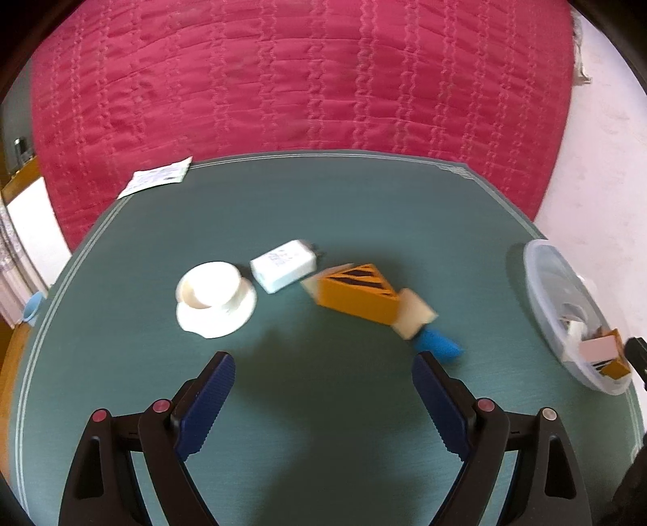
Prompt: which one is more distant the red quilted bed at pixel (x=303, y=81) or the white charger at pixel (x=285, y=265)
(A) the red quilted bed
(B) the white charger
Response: (A) the red quilted bed

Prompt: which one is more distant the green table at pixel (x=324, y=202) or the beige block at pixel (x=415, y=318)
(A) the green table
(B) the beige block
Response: (A) the green table

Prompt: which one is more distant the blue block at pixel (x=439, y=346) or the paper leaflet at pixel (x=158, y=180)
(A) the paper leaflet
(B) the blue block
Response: (A) the paper leaflet

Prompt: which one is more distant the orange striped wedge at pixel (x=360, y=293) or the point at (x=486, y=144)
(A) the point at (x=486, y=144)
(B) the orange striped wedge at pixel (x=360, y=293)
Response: (A) the point at (x=486, y=144)

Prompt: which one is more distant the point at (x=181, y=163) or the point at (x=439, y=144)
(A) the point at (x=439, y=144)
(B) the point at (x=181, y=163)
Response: (A) the point at (x=439, y=144)

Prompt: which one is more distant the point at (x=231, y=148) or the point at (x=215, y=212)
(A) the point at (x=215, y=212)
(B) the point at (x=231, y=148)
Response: (B) the point at (x=231, y=148)

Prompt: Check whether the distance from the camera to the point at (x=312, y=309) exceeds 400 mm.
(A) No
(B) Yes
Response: (A) No

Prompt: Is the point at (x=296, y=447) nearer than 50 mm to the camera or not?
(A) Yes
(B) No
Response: (B) No

